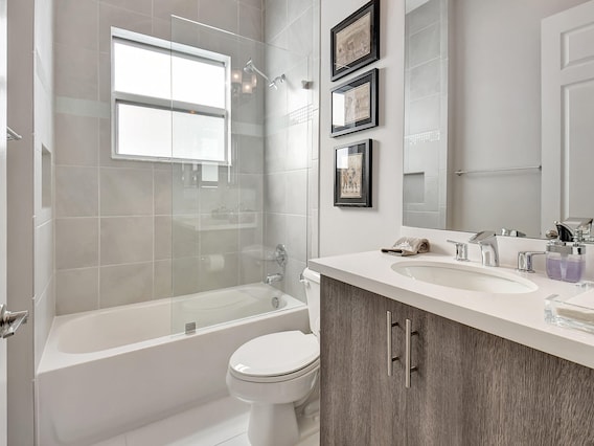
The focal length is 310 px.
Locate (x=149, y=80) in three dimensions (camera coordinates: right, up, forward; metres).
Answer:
(-1.13, 1.09, 2.33)

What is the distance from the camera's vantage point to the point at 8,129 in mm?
1085

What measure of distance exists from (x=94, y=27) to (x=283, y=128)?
1445 millimetres

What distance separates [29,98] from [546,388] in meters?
1.83

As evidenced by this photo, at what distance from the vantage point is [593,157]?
2.77ft

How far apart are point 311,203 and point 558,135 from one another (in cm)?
131

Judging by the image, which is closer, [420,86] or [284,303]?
[420,86]

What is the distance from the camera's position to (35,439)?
126cm

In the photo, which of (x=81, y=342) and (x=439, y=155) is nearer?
(x=439, y=155)

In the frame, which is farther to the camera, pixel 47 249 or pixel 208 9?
pixel 208 9

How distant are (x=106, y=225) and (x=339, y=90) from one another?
1804mm

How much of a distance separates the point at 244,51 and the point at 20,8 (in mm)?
1200

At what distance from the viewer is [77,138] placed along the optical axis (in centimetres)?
205

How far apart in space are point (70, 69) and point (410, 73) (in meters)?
2.14

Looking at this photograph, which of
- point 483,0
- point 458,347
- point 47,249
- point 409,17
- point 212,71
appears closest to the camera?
point 458,347

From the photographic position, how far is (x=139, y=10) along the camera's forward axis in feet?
7.20

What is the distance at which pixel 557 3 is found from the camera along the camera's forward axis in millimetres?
924

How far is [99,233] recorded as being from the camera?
2.12 meters

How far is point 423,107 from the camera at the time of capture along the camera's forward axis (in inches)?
51.2

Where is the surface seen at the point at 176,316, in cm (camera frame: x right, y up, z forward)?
(-72, -56, 182)

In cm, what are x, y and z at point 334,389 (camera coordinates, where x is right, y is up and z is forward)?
(12, -55, 101)

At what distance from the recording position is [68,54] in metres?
2.00

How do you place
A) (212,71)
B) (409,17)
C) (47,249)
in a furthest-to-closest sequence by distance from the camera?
(212,71)
(47,249)
(409,17)
